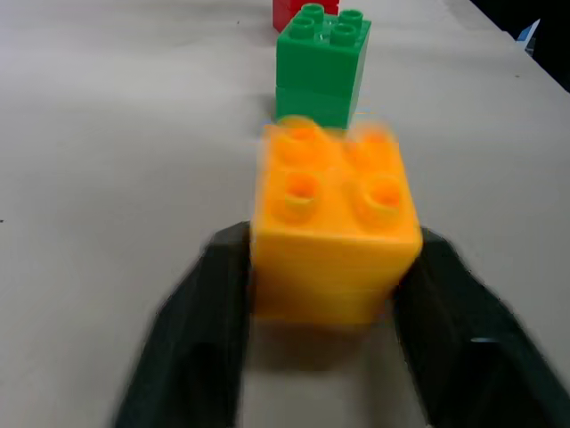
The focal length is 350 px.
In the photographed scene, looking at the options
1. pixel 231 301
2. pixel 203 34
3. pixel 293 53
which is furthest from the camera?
pixel 203 34

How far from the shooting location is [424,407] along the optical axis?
0.07m

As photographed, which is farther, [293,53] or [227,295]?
[293,53]

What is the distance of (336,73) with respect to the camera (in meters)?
0.13

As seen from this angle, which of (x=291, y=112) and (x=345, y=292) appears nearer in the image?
(x=345, y=292)

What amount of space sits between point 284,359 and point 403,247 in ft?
0.12

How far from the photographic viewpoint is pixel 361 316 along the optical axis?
8.6cm

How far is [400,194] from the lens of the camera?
0.08 m

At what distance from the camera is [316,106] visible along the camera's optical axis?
0.14 metres

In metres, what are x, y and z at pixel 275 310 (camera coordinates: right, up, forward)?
(-0.002, -0.023, 0.086)

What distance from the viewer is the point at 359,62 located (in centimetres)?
13.3

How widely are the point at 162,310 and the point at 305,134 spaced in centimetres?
5.2

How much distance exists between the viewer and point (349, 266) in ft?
0.24

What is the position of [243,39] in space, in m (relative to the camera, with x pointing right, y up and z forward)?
(-0.026, 0.108, 0.215)

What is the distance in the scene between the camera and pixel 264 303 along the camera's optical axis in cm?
8.4

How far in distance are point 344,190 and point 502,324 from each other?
0.130 feet

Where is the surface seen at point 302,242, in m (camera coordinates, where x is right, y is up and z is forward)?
(0.003, -0.006, 0.071)

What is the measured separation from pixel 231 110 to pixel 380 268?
11.5 centimetres

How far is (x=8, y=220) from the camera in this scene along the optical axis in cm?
11.2

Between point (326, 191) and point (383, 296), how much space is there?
0.03 metres

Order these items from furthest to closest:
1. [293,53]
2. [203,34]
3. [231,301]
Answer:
[203,34] → [293,53] → [231,301]

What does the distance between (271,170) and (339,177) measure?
0.02 meters

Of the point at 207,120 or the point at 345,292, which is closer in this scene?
the point at 345,292
